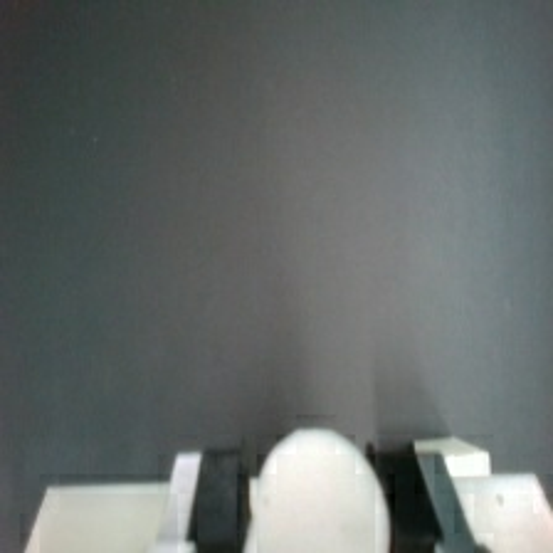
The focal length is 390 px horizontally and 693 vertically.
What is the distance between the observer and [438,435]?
193 mm

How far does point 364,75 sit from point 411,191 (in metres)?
0.042

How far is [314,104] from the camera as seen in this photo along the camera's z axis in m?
0.201

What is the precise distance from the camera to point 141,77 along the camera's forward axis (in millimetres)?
197

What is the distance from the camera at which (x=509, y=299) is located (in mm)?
200

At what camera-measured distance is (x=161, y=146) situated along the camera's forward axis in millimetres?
195

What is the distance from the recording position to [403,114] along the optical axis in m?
0.203

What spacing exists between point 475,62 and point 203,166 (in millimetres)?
145

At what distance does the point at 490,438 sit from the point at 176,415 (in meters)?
0.154

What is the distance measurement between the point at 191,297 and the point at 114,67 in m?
0.076

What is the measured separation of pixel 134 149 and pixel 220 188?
0.044m

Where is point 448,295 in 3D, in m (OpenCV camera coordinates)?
(0.085, 0.007, 0.198)

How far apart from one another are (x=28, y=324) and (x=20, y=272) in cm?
1.5

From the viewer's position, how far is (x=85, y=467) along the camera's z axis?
7.21 inches

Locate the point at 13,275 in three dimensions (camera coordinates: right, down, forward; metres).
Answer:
(-0.128, 0.001, 0.187)

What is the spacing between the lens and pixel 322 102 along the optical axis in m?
0.201

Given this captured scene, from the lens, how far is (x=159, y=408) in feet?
0.613

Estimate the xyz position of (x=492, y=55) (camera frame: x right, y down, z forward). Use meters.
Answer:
(0.112, -0.065, 0.208)
